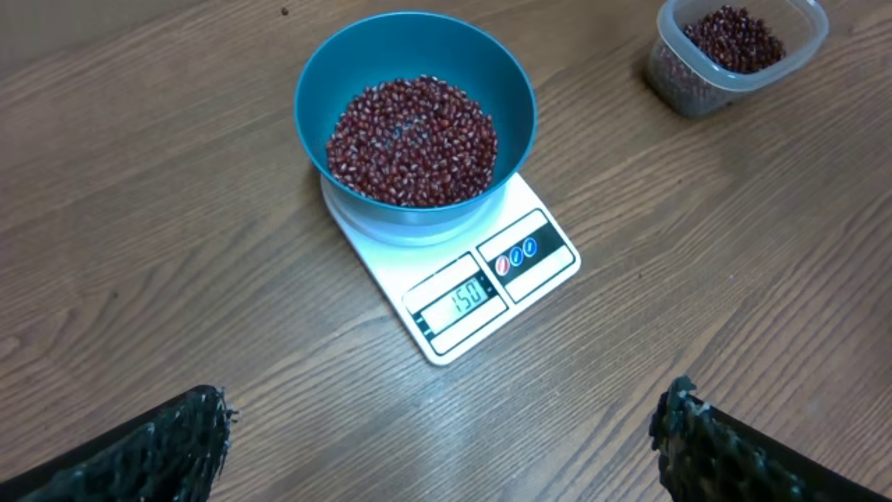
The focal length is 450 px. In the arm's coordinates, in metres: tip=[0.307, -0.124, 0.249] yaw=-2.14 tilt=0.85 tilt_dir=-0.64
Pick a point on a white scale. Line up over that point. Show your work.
White scale: pixel (463, 271)
Going straight down, the gripper lands at: (413, 433)
Offset right in the image ≈ 0.034 m
Offset up in the image ≈ 0.118 m
Image right, in the arm's axes = (cos(yaw), sin(yaw)) = (cos(-2.14), sin(-2.14)) = (-0.539, -0.842)
Image up, in the arm's axes = (-sin(yaw), cos(yaw)) = (0.842, -0.539)
Move = offset right · image right + offset up · image up = 0.034 · (-0.539, -0.842) + 0.118 · (0.842, -0.539) = (0.081, -0.092) m
Goal = tip + move = (0.307, -0.124) + (0.081, -0.092) = (0.388, -0.216) m
Length of the move = √(0.081² + (-0.092)²) = 0.123 m
Lined up already (within 0.02 m)? 0.123 ≥ 0.02, so no
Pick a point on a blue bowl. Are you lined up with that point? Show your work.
Blue bowl: pixel (397, 43)
Going straight down, the gripper lands at: (413, 433)
Offset right in the image ≈ -0.026 m
Offset up in the image ≈ 0.281 m
Image right, in the arm's axes = (cos(yaw), sin(yaw)) = (cos(-2.14), sin(-2.14)) = (-0.539, -0.842)
Image up, in the arm's axes = (-sin(yaw), cos(yaw)) = (0.842, -0.539)
Move = offset right · image right + offset up · image up = -0.026 · (-0.539, -0.842) + 0.281 · (0.842, -0.539) = (0.251, -0.130) m
Goal = tip + move = (0.307, -0.124) + (0.251, -0.130) = (0.558, -0.254) m
Length of the move = √(0.251² + (-0.130)²) = 0.283 m
Lined up (within 0.02 m)? 0.283 ≥ 0.02, so no
